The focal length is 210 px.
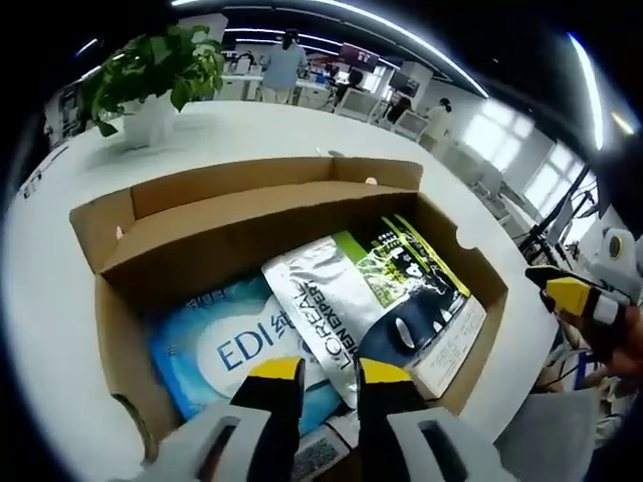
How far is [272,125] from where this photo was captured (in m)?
0.488

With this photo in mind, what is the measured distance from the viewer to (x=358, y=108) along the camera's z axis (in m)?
2.023

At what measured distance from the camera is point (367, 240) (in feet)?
0.603

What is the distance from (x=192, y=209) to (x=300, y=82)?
300.1 centimetres

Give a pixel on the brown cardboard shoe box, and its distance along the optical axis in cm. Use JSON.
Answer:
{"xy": [181, 236], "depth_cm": 9.1}

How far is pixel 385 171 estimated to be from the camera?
0.256m

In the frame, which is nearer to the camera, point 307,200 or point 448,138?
point 307,200

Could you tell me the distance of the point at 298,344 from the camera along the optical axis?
0.420ft

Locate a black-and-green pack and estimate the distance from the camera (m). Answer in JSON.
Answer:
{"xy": [412, 271], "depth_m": 0.178}

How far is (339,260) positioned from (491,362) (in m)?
0.265

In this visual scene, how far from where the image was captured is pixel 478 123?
2981 millimetres

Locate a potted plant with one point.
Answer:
(156, 75)

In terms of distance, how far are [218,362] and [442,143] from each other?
388.2 cm

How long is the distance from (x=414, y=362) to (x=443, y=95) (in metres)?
5.699

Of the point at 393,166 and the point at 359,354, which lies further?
the point at 393,166

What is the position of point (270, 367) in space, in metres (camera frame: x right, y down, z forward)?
(-0.028, 0.051, 0.088)

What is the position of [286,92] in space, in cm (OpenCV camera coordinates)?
(-53.4, -203.5, 194.0)

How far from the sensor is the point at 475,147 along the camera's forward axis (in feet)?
10.594

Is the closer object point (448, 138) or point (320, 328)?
point (320, 328)

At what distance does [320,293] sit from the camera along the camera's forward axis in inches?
5.84
